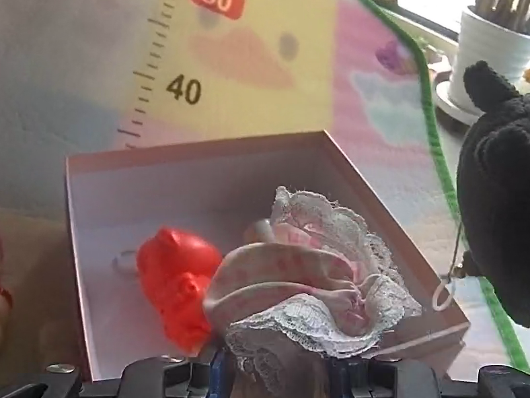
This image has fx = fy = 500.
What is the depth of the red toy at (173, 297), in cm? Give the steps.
Actual span ≈ 6.6 cm
Edges: (168, 339), (182, 230)
Span in the image = sqrt((182 - 168)^2 + (339 - 230)^2) = 110 px
Distance = focal length * actual span / span in the image = 500 * 6.6 / 110 = 30.0 cm
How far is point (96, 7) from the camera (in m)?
0.372
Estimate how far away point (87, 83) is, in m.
0.373
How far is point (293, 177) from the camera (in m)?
0.395
